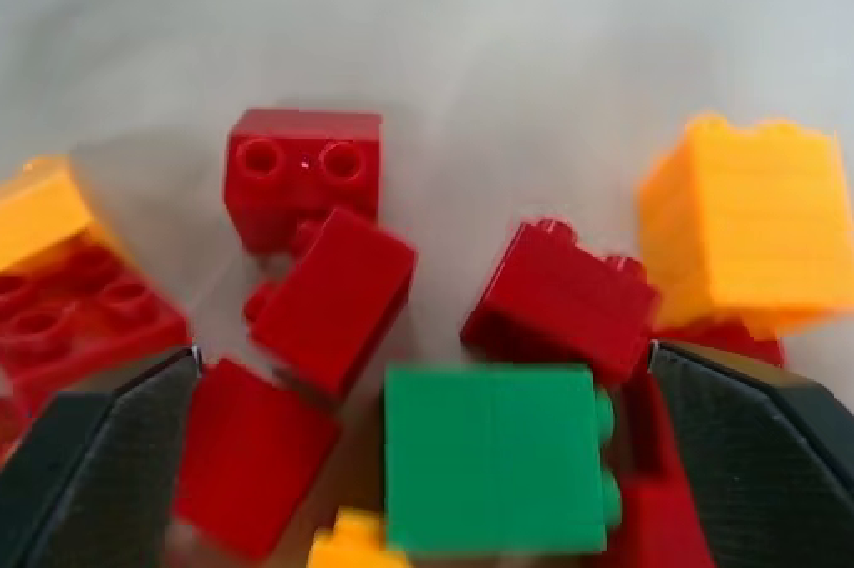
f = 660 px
Question: Planning a pinch grasp: is the green block narrower than the 20 mm finger gap?
A) No
B) Yes
Answer: A

